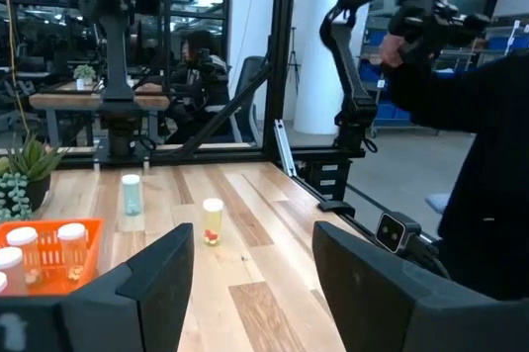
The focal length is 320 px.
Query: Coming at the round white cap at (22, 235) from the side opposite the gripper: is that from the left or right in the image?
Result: left
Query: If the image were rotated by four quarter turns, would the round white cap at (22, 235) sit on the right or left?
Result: left
